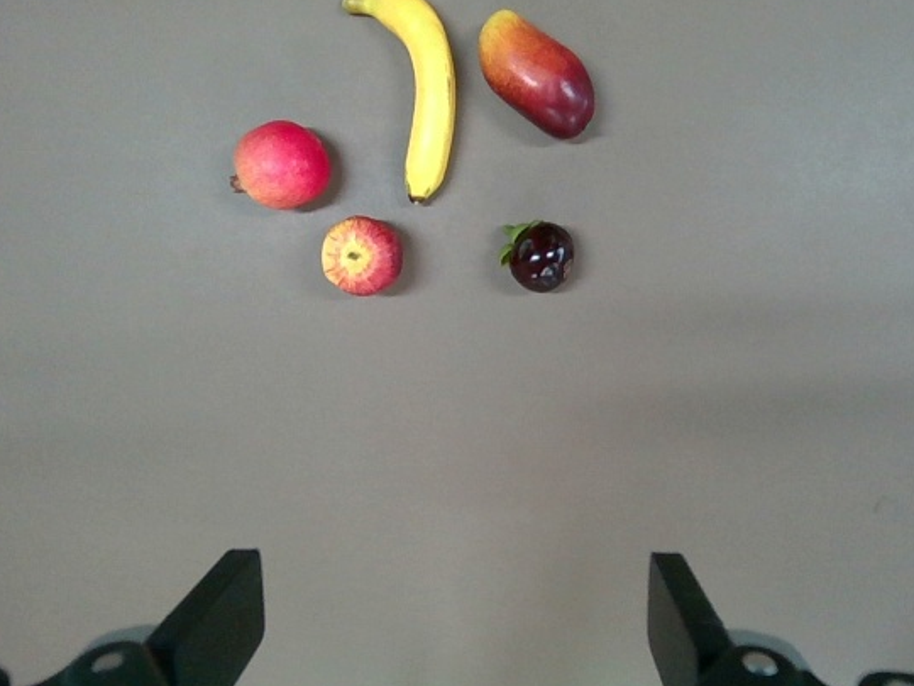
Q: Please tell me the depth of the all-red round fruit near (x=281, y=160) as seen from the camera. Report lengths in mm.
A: 546 millimeters
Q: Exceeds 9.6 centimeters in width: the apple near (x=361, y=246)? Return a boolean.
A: False
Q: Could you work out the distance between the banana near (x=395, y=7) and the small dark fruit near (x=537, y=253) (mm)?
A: 239 millimeters
